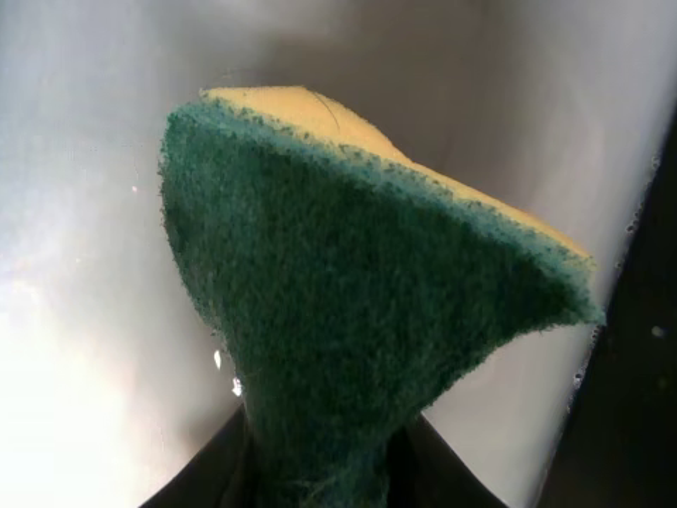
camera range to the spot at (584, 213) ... 4.8 inches
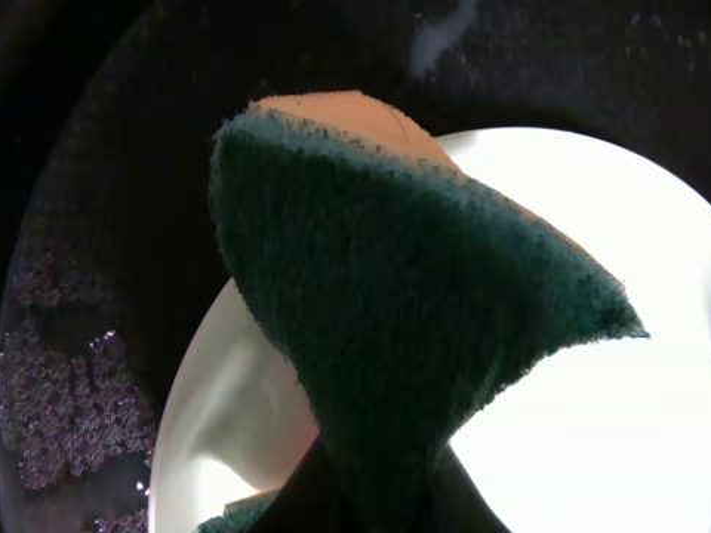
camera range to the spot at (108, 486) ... 5.0 inches
